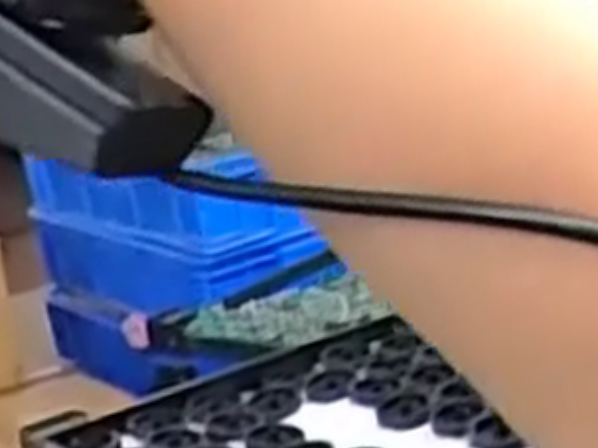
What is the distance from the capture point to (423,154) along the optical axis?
8.98 inches

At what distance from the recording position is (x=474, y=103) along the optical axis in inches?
8.80

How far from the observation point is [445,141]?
226mm

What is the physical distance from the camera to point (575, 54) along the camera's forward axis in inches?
8.54

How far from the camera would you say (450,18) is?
0.224 metres

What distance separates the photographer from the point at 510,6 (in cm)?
22.1

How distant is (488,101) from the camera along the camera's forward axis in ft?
0.730
